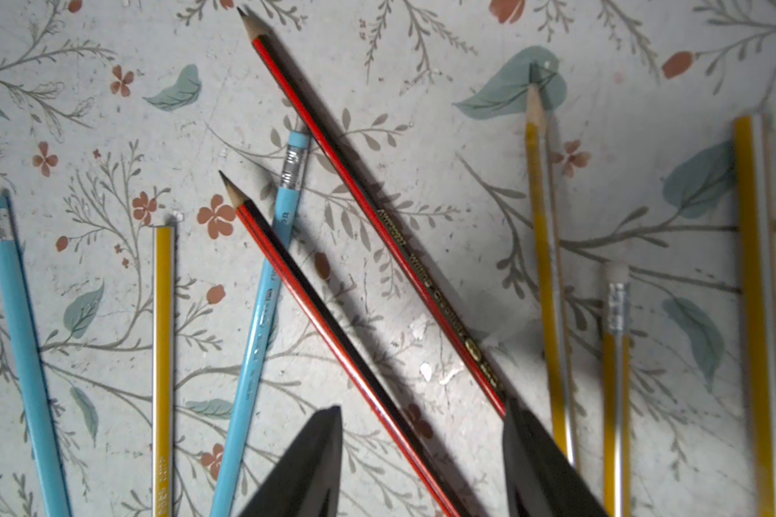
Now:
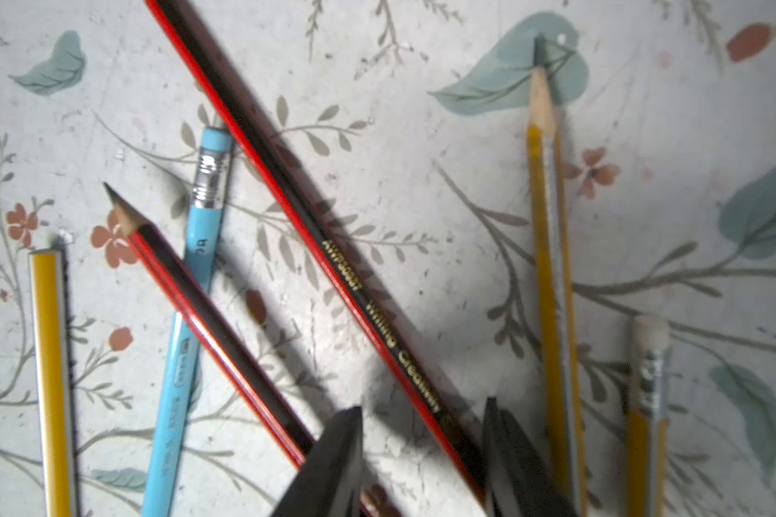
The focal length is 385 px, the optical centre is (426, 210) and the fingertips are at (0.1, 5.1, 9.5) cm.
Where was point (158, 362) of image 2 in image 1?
[244, 311]
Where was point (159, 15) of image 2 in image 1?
[262, 52]
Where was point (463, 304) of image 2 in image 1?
[479, 258]
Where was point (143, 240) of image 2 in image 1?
[247, 211]
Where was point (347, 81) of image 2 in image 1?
[394, 96]
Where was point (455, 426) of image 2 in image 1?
[476, 350]
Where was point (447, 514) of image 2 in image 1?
[467, 426]
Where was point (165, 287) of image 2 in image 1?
[261, 247]
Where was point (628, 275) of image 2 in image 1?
[599, 232]
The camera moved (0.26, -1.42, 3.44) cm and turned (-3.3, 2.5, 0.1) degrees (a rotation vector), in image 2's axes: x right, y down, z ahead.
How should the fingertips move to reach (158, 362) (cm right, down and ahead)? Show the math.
Match in image 1: (244, 311)
Lens distortion: small
Corrected for the turn = (244, 311) rotated by (3.3, -2.5, -0.1) degrees = (226, 290)
Shift in y = 290 - 362 = -72 px
Pixels from centre = 290 - 210 = 80 px
Depth = (focal length * move down - pixels from centre * move ahead) / shift = (385 * (-1.42) - 80 * 3.44) / (-72) = (-546.7 - 275.2) / (-72) = -821.9 / (-72) = 11.4 cm
Right of the camera ≈ -7.9 cm
Down from the camera ≈ 4.2 cm
From the fingertips = (right, down, depth) - fingertips = (-7.9, 4.2, 11.4) - (0.1, 5.1, 9.5) = (-8.0, -0.9, 1.9) cm
Between the fingers? no
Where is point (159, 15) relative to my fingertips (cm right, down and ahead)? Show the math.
Match in image 1: (262, 52)
Lens distortion: small
Corrected for the turn = (262, 52) rotated by (3.3, -2.5, -0.1) degrees = (237, 22)
Shift in x = 237 - 159 = 78 px
Pixels from centre = 237 - 426 = -189 px
Depth = (focal length * move right - pixels from centre * move ahead) / shift = (385 * 0.26 - (-189) * 3.44) / 78 = (100.1 - (-650.16)) / 78 = 750.26 / 78 = 9.6 cm
Right of the camera ≈ -6.7 cm
Down from the camera ≈ -4.6 cm
From the fingertips = (right, down, depth) - fingertips = (-6.7, -4.6, 9.6) - (0.1, 5.1, 9.5) = (-6.8, -9.7, 0.1) cm
Between the fingers? no
